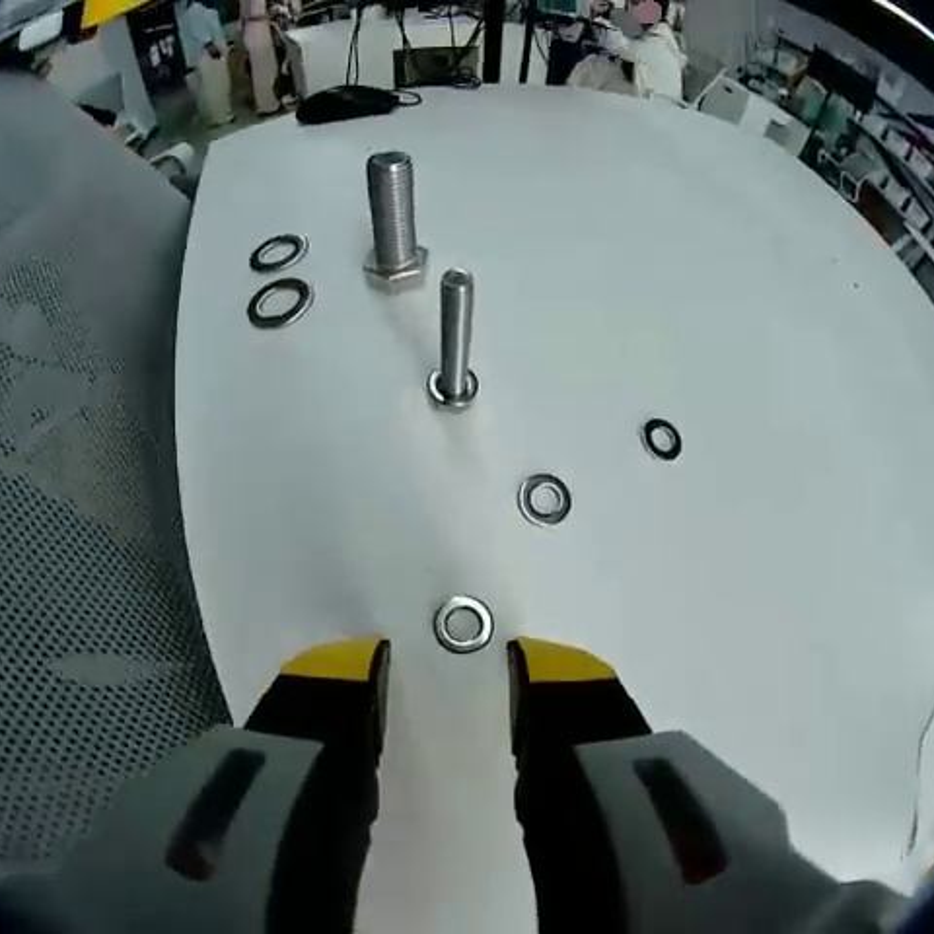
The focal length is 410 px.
Input: If the arm was aimed at the small washer at (454,643) but stopped at the smaller washer at (290,242), on which side of its target did it miss, left or right?
Output: left
Input: Suppose the picture is drawn on a screen starting at its top row. Which shows up first, the small washer at (454,643) or the smaller washer at (290,242)?
Output: the smaller washer
Input: When the small washer at (454,643) is pulled away from the smaller washer at (290,242), which side of the small washer at (454,643) goes first, left or right?
Output: right
